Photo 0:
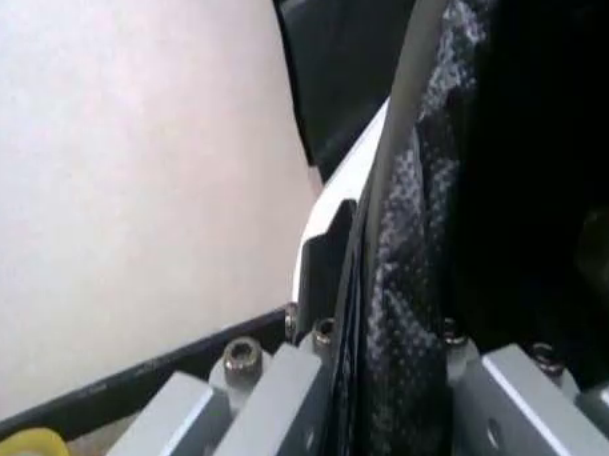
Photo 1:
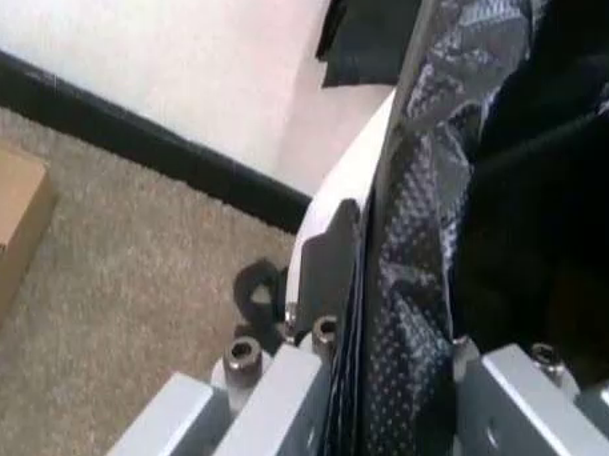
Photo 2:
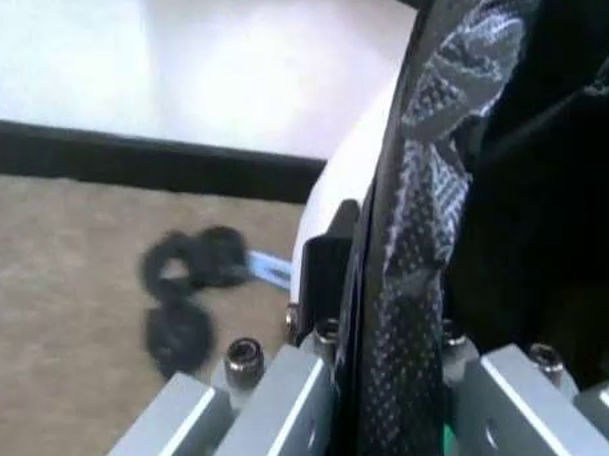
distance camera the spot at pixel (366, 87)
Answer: Looks like 44.4 cm.
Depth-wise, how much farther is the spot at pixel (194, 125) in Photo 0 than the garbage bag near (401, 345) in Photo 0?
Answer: 30.8 cm.
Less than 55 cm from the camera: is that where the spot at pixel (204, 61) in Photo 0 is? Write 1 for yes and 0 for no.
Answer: 1
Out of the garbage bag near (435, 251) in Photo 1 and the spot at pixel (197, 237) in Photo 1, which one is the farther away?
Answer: The spot at pixel (197, 237) in Photo 1 is the more distant one.
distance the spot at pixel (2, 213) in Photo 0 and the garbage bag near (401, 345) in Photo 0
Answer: Roughly 42.4 cm in a straight line.
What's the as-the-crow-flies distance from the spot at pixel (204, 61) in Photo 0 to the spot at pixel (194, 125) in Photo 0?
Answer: About 4.6 cm apart.
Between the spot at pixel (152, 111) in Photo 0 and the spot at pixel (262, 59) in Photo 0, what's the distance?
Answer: ~10.0 cm
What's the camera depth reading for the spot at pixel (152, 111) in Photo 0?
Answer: Around 37.8 cm.
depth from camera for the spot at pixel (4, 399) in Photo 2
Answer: About 34.9 cm.
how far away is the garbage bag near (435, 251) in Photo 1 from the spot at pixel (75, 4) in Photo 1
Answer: roughly 41.0 cm
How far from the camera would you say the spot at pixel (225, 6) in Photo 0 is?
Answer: About 35.1 cm from the camera.
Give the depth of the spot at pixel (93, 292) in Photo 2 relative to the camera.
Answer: Somewhere near 41.1 cm.
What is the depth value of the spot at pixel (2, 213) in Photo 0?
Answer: The spot at pixel (2, 213) in Photo 0 sits about 39.4 cm away.
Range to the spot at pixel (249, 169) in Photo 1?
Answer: The camera is 49.7 cm from the spot at pixel (249, 169) in Photo 1.
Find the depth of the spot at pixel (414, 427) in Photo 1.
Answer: The camera is 8.3 cm from the spot at pixel (414, 427) in Photo 1.
